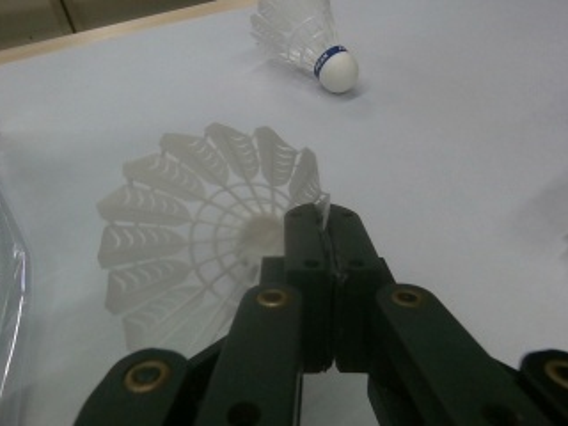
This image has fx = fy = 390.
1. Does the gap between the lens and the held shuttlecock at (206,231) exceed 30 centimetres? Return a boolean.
false
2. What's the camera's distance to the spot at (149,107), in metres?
0.253
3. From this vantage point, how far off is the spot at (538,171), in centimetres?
19.7
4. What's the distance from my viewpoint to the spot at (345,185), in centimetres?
19.5
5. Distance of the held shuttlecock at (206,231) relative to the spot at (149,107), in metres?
0.154
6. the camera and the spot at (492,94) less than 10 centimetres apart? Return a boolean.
false
